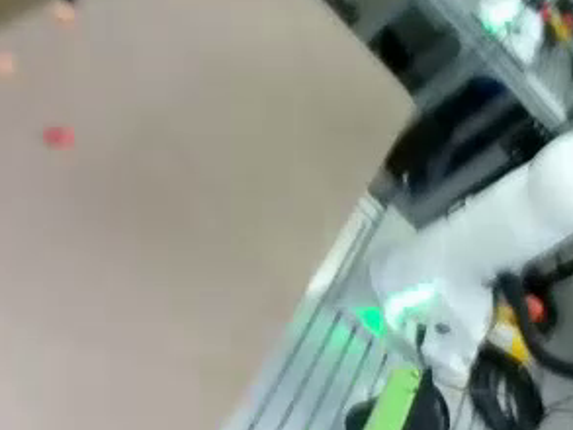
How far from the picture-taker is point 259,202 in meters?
0.814

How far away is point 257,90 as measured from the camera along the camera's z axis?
856mm

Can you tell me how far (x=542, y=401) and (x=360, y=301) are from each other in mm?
412

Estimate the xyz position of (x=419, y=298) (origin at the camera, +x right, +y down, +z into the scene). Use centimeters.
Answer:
(17.7, 11.2, 92.6)

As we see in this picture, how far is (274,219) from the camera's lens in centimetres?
81.6

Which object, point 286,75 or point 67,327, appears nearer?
point 67,327

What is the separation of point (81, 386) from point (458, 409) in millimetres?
588

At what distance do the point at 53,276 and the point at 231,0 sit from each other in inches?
18.11

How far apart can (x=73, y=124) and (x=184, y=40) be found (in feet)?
0.637

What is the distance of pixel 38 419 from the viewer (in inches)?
20.01

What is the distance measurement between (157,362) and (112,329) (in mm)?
52

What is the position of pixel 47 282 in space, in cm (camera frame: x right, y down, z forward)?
(-20.8, 5.9, 59.0)

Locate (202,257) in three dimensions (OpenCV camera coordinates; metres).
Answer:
(-0.088, 0.044, 0.730)

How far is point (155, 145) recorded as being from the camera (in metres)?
0.751

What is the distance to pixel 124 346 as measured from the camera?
612mm

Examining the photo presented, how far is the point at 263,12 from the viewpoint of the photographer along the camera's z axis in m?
0.929

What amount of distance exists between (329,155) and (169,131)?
224 mm

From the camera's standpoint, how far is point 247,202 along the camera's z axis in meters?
0.801

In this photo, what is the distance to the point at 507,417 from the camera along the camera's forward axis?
3.274 feet
